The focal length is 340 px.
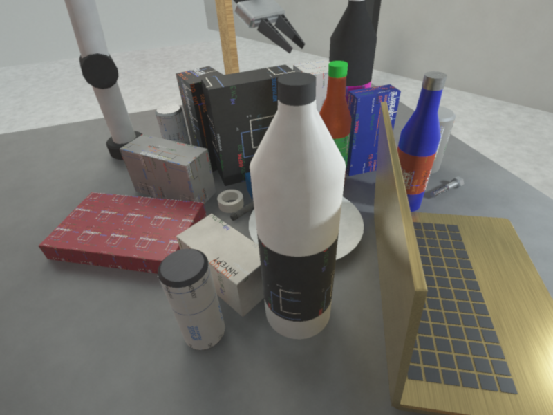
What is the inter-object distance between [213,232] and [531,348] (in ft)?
1.366

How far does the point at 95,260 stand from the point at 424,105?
0.552 meters

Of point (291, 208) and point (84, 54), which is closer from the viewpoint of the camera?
point (291, 208)

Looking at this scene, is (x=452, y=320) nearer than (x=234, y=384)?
No

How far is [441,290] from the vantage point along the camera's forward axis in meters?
0.459

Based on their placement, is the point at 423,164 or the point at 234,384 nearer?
the point at 234,384

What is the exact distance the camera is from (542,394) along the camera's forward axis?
356 mm

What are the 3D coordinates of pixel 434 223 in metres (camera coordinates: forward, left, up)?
(0.561, -0.262, -0.027)

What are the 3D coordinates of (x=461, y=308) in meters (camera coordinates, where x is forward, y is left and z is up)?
(0.437, -0.239, -0.130)

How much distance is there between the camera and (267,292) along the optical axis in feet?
1.308

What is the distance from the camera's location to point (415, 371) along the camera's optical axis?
0.379m

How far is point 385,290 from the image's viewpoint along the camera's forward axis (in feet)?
1.361

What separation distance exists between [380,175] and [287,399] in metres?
0.309

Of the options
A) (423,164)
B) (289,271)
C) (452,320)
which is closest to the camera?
(289,271)

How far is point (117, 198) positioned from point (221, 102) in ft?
0.847

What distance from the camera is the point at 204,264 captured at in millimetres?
355

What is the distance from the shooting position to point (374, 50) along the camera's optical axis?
63.7 cm

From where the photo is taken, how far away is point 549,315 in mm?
425

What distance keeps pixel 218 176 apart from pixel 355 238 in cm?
32.8

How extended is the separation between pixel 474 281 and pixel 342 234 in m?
0.197

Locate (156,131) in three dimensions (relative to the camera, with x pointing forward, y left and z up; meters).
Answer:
(0.890, 0.316, 0.199)

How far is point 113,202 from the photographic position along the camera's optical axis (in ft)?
2.000

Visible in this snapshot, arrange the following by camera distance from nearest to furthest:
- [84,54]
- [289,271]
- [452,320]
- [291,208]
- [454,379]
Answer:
[291,208]
[289,271]
[454,379]
[452,320]
[84,54]
